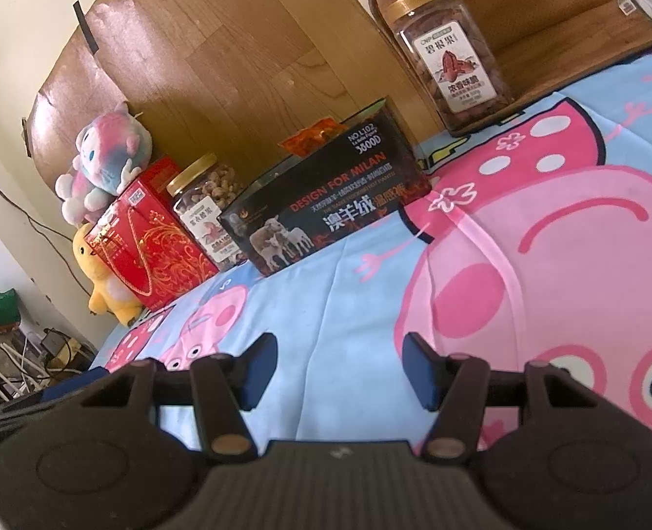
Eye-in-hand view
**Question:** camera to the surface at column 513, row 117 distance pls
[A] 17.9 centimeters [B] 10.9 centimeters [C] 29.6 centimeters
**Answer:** [C]

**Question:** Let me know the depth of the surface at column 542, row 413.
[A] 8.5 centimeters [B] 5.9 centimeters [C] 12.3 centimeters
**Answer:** [B]

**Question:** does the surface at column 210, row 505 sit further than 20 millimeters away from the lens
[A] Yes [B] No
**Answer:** [A]

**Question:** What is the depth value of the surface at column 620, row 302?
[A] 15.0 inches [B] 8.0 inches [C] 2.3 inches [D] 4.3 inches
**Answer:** [D]

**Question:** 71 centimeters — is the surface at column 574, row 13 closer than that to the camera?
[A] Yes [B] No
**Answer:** [A]

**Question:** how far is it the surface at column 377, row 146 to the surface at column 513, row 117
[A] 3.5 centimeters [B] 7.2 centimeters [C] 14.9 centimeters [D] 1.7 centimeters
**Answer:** [C]

